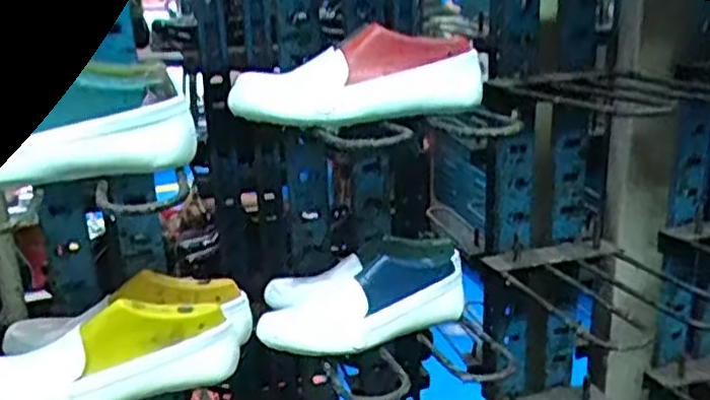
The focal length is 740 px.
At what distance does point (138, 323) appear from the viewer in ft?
2.404

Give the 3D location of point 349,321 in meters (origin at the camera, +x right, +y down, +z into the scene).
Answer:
(-0.006, 0.135, 0.822)

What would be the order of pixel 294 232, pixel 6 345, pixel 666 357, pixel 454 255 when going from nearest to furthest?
1. pixel 6 345
2. pixel 454 255
3. pixel 294 232
4. pixel 666 357

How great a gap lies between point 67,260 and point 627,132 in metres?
0.881

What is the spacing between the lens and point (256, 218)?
1640 millimetres

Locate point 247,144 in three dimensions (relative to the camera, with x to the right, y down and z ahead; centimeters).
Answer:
(-22.7, -11.7, 156.3)

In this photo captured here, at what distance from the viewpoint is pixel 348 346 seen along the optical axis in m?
0.809

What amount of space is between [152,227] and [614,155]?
2.617 ft

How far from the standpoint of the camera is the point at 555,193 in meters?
1.143

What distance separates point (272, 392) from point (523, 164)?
0.874 metres

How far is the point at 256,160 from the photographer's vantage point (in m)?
1.575

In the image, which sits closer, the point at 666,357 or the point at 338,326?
the point at 338,326

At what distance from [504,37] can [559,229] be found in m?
0.311

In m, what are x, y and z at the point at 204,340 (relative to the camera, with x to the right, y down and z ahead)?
(-0.155, 0.145, 0.759)

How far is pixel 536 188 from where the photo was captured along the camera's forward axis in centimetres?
112.8

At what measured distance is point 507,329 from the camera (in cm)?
119.3

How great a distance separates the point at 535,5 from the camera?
44.01 inches

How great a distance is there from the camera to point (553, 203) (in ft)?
3.746

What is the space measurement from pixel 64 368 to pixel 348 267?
13.77 inches

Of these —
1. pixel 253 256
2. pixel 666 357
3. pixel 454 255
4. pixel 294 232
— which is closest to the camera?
pixel 454 255

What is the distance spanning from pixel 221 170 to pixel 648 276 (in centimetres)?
92.3

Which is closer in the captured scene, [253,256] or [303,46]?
[303,46]
